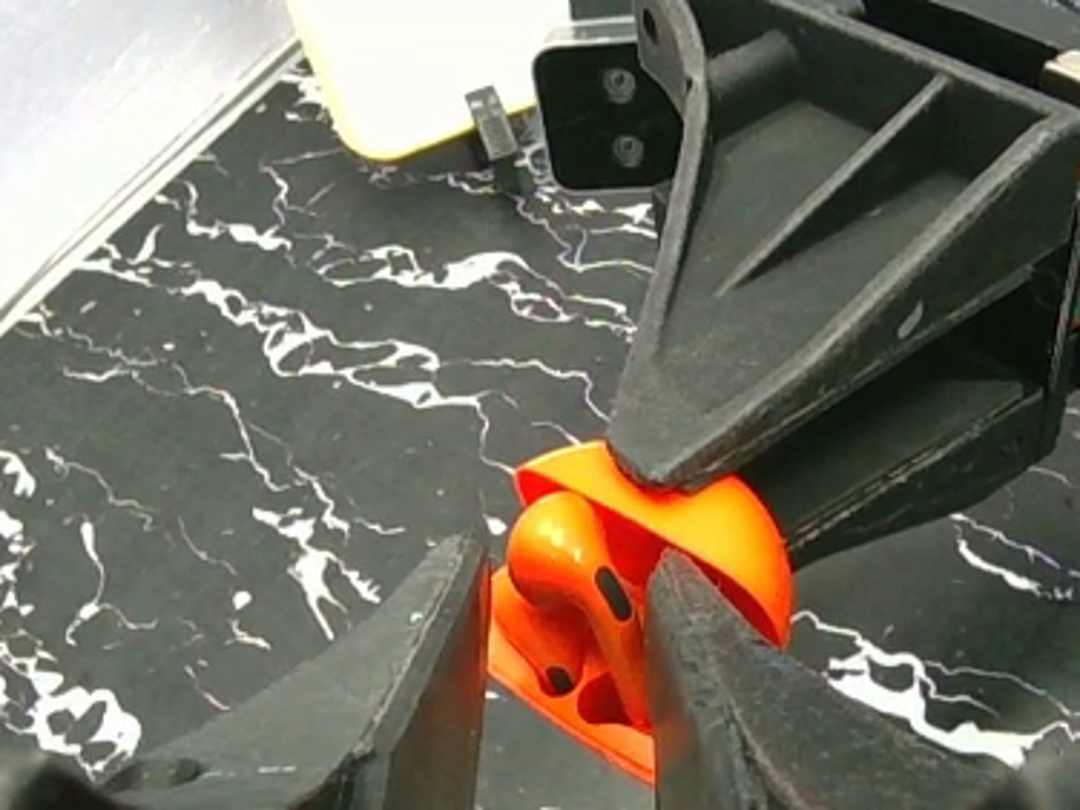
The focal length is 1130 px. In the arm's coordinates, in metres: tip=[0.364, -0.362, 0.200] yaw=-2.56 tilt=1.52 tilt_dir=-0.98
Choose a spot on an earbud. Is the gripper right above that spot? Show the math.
Earbud: pixel (561, 567)
Spot straight below the gripper: (562, 575)
Offset right in the picture ~ 0.000 m
Offset up in the picture ~ 0.000 m
Picture right, in the arm's axes = (cos(yaw), sin(yaw)) = (cos(-2.56), sin(-2.56)) = (-0.836, -0.549)
Picture up, in the arm's axes = (-sin(yaw), cos(yaw)) = (0.549, -0.836)
Move = offset right * picture right + offset up * picture up = 0.000 * (-0.836, -0.549) + 0.000 * (0.549, -0.836) = (0.000, 0.000) m
Target = tip + move = (0.364, -0.362) + (0.000, 0.000) = (0.364, -0.362) m
Distance to move = sqrt(0.000**2 + 0.000**2) = 0.000 m
Lined up (within 0.02 m)? 0.000 < 0.02, so yes
